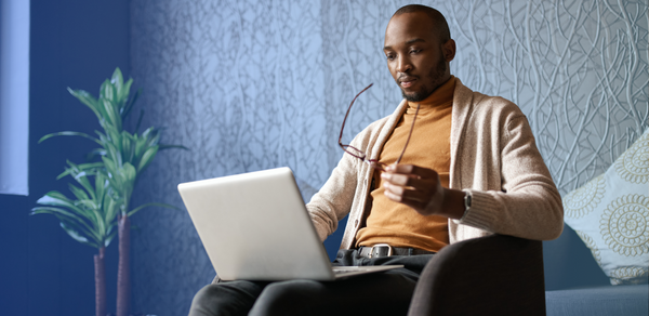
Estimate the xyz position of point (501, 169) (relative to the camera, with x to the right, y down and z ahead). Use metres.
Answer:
(0.42, 0.03, 1.21)

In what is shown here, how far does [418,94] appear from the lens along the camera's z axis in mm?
1423

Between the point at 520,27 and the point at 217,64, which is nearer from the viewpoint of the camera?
the point at 520,27

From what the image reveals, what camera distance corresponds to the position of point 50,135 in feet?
8.32

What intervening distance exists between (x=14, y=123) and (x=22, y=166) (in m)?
0.23

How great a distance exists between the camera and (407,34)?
1377mm

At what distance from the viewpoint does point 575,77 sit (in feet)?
6.82

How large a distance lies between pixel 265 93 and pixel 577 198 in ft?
5.60

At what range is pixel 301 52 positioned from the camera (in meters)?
2.80

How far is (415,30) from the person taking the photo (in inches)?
54.2

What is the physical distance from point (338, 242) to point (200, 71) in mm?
1714

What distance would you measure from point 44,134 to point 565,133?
2.61 metres

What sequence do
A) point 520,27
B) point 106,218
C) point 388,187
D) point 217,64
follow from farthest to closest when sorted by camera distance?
point 217,64
point 106,218
point 520,27
point 388,187

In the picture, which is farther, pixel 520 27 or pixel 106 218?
pixel 106 218

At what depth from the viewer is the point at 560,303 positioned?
1548 millimetres

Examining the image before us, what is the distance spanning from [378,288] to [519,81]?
1.52 meters

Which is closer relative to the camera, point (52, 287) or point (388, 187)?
point (388, 187)

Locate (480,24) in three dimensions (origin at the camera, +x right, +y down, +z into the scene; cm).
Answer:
(69, -59, 225)

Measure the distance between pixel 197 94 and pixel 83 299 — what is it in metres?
1.35

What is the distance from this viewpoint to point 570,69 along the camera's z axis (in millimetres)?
2086

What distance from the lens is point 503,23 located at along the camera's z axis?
7.24ft

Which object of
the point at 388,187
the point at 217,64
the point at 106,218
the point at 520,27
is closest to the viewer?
the point at 388,187

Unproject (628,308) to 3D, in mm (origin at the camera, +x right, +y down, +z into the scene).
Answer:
(901, 447, 1505)
